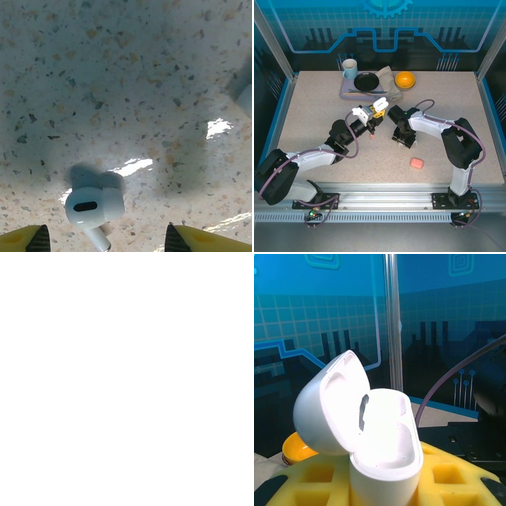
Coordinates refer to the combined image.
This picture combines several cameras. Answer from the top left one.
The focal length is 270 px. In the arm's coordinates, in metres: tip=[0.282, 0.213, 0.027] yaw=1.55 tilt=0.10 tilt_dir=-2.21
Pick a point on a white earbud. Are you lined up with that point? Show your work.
White earbud: at (93, 210)
Going straight down, the gripper lands at: (108, 226)
Offset right in the image ≈ -0.005 m
Offset up in the image ≈ 0.007 m
Image right, in the arm's axes = (cos(yaw), sin(yaw)) = (cos(1.55), sin(1.55)) = (0.021, 1.000)
Image up, in the arm's axes = (-sin(yaw), cos(yaw)) = (-1.000, 0.021)
Move = offset right * image right + offset up * image up = -0.005 * (0.021, 1.000) + 0.007 * (-1.000, 0.021) = (-0.007, -0.005) m
Goal = tip + move = (0.282, 0.213) + (-0.007, -0.005) = (0.275, 0.208) m
Length of the move = sqrt((-0.007)^2 + (-0.005)^2) = 0.009 m
Lined up (within 0.02 m)? 0.009 < 0.02, so yes
